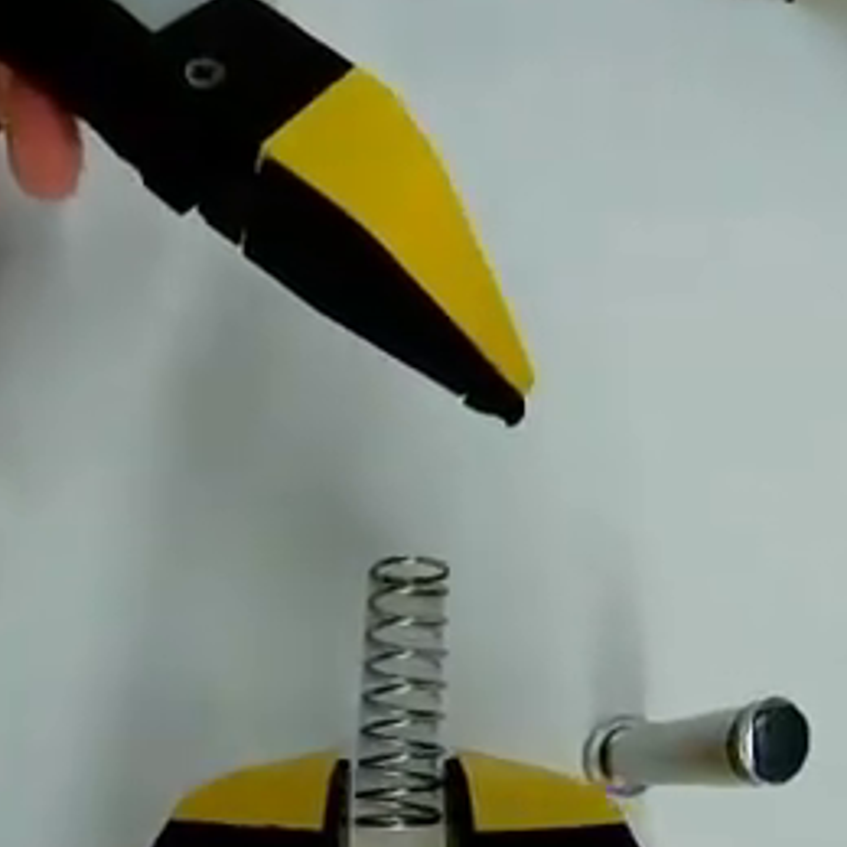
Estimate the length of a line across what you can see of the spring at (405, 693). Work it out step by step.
Physical size ≈ 1.5 cm
Endpoints: (363, 691), (445, 695)
Apparent size = sqrt((445 - 363)^2 + (695 - 691)^2) = 82 px
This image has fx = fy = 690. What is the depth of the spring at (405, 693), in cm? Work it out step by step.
Distance from the camera = focal length * physical size / apparent size = 690 * 1.5 / 82 = 12.6 cm
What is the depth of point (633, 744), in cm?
10.5
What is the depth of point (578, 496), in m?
0.148
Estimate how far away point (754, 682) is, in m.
0.128
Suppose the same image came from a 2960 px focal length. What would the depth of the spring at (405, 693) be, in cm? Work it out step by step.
Distance from the camera = focal length * physical size / apparent size = 2960 * 1.5 / 82 = 54.1 cm
